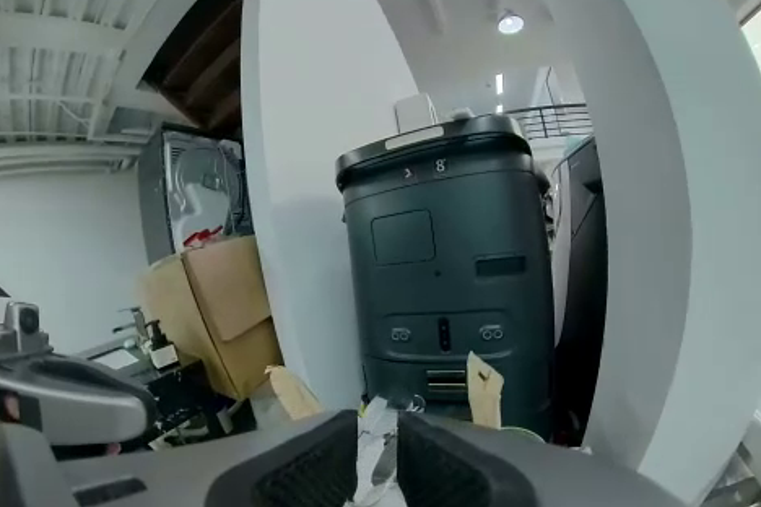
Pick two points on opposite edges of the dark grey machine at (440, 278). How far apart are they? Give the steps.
Actual size ≈ 51.3 cm
Opposite edges: (353, 282), (551, 273)
Size in pixels = √((551 - 353)² + (282 - 273)²) = 198 px
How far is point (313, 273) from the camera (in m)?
0.78
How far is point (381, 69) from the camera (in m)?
1.45
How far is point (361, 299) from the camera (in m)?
0.69
